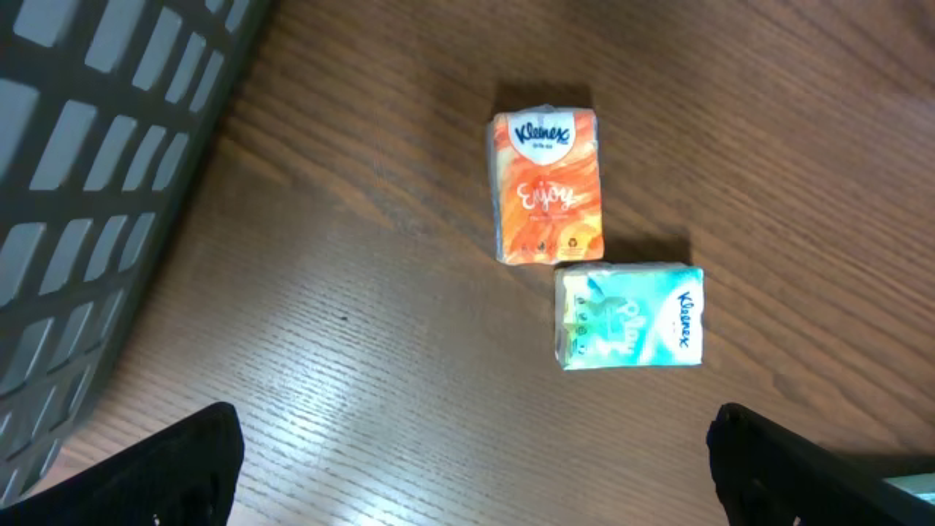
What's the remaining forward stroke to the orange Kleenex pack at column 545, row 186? Roughly 15.4 centimetres.
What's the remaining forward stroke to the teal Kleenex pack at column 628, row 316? Roughly 13.1 centimetres.
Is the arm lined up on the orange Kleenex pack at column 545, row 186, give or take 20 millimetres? No.
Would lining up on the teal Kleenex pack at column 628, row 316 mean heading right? Yes.
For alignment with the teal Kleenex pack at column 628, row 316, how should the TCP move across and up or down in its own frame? Right 7.9 centimetres, down 5.5 centimetres.
